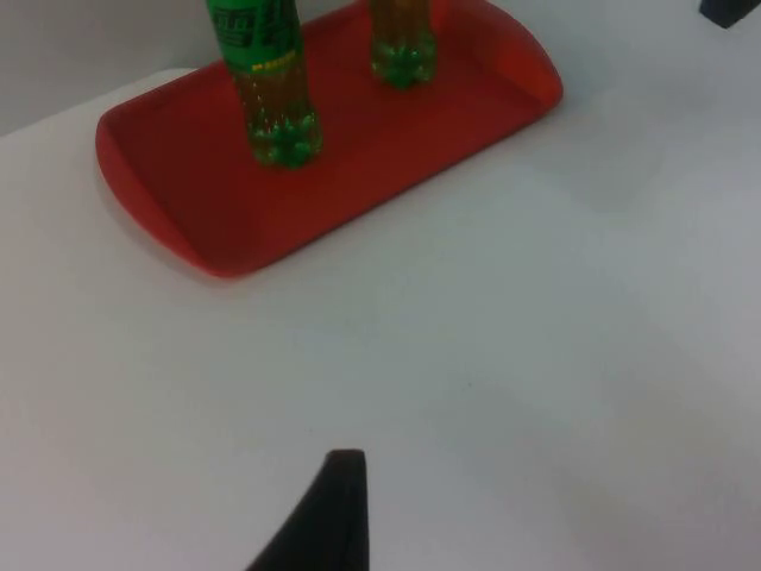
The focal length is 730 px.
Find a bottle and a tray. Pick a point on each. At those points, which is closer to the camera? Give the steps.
Bottle: pixel (259, 38), depth ≈ 51.2 cm
Tray: pixel (178, 165), depth ≈ 62.6 cm
Comparison: 51.2 < 62.6
Closer to the camera: bottle
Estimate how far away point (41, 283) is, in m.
0.56
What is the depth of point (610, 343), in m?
0.47
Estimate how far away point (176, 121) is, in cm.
66.6
